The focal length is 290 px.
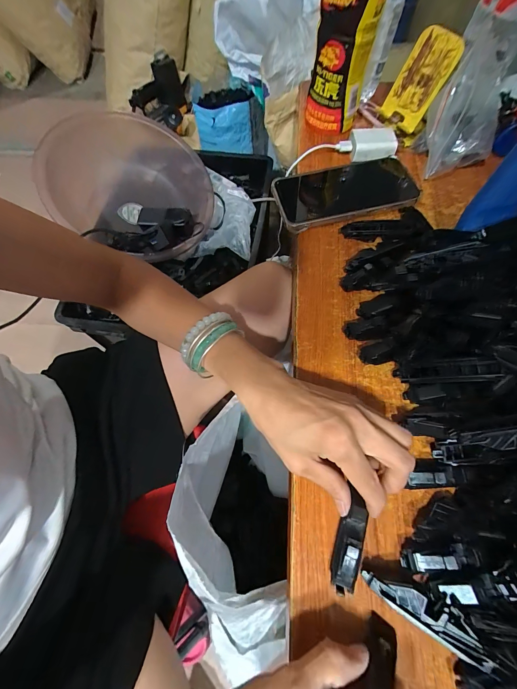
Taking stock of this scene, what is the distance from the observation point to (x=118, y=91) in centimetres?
107.7

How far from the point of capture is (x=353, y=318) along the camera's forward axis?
0.964 feet

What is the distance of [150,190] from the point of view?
2.602ft

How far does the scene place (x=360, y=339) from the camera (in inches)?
10.95

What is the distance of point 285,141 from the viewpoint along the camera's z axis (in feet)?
1.802

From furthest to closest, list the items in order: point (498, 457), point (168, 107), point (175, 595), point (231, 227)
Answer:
point (168, 107) → point (231, 227) → point (175, 595) → point (498, 457)

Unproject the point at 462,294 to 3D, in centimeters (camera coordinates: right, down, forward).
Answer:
(16.5, -4.1, 23.4)

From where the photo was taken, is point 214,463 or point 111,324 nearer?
point 214,463

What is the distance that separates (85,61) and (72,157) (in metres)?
1.431

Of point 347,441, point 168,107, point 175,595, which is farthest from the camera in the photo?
point 168,107

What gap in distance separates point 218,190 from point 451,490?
796mm

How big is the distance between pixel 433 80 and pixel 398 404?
382 mm

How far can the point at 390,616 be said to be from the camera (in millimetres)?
199

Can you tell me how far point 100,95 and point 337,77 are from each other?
2.441m

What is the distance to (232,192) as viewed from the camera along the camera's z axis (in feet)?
2.432

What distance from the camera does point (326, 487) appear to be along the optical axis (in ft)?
0.697

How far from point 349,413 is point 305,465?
1.99 inches

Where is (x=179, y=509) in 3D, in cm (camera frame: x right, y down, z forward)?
(-8.0, 16.8, 29.3)

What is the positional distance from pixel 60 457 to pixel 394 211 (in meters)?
0.437

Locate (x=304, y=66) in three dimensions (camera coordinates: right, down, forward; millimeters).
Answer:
(98, -593, 617)

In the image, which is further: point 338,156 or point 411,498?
point 338,156

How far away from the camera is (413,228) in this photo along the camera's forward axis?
12.01 inches

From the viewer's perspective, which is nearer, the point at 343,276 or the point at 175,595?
the point at 343,276
